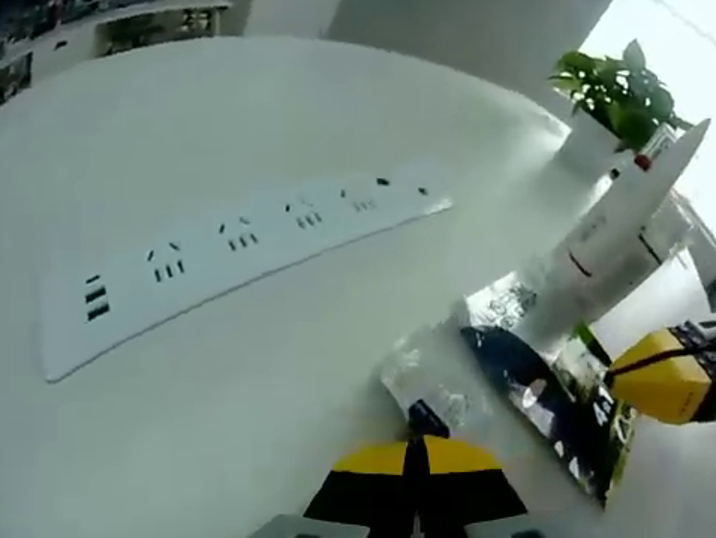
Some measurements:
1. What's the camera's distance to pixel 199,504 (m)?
0.088 m, roughly.
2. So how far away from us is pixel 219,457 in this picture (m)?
I'd estimate 0.103 m.
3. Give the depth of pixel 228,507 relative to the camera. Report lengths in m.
0.091 m from the camera.
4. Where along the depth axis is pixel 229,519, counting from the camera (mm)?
Somewhere near 88 mm.
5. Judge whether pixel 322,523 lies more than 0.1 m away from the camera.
no
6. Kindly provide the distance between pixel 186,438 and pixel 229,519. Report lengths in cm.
Looks like 3.7 cm.
